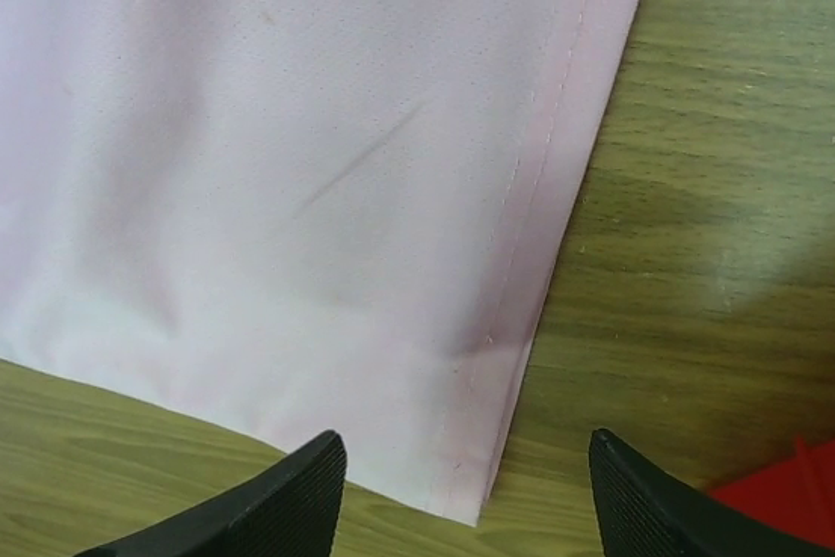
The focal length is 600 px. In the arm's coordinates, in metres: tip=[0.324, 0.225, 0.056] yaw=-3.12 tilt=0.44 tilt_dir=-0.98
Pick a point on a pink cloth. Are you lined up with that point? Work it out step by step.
Pink cloth: at (283, 212)
Going straight down, the gripper lands at: (501, 363)
Gap right in the image ≈ -0.066 m
Gap up in the image ≈ 0.044 m
Image right, in the arm's axes = (cos(yaw), sin(yaw)) = (cos(-3.12), sin(-3.12)) = (-1.000, -0.022)
Image up, in the arm's axes = (-sin(yaw), cos(yaw)) = (0.022, -1.000)
Move = gap right * image right + gap up * image up = -0.066 * (-1.000, -0.022) + 0.044 * (0.022, -1.000) = (0.067, -0.043) m
Goal = tip + move = (0.324, 0.225) + (0.067, -0.043) = (0.391, 0.182) m
Length of the move = sqrt(0.067^2 + (-0.043)^2) = 0.080 m
Lined up (within 0.02 m)? 0.080 >= 0.02, so no
